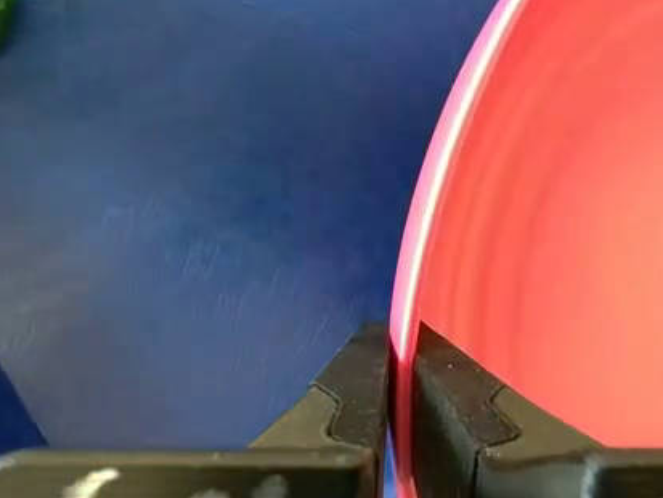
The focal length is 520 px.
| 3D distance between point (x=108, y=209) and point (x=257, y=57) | 0.079 m. |
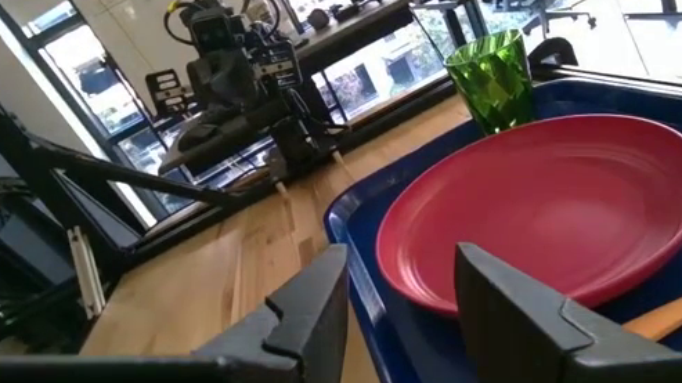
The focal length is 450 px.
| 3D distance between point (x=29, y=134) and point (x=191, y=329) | 0.425 m. |
